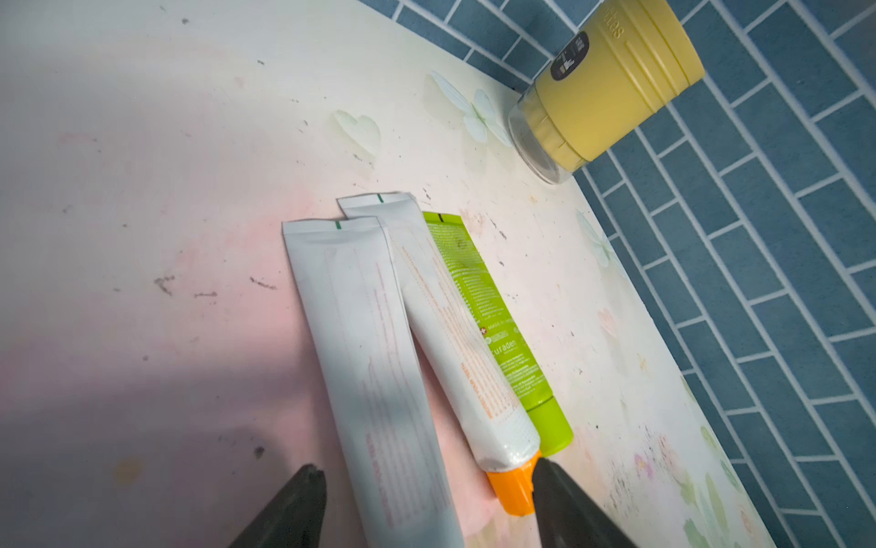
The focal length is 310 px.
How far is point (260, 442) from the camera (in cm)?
10.5
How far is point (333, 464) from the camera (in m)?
0.115
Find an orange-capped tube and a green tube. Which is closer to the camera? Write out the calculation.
Orange-capped tube: at (455, 341), depth ≈ 15.5 cm
Green tube: at (484, 309), depth ≈ 18.6 cm
Comparison: 15.5 < 18.6
Answer: orange-capped tube
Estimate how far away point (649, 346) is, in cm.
38.9
